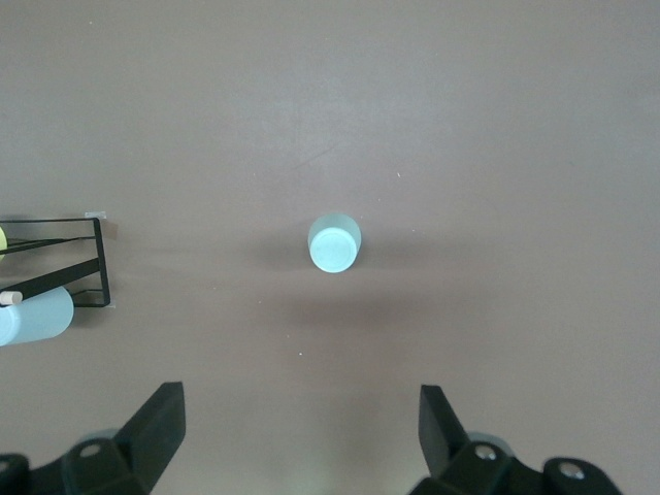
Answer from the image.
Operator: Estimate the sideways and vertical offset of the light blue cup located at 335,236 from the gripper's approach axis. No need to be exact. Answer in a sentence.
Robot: In the gripper frame, pointing the fingers straight at the light blue cup located at 335,236 calls for a shift of 2 centimeters right and 4 centimeters up.
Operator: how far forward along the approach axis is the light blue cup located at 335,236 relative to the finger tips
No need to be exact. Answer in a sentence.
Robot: The forward offset of the light blue cup located at 335,236 from the gripper's fingertips along the gripper's pointing direction is 32 centimeters.
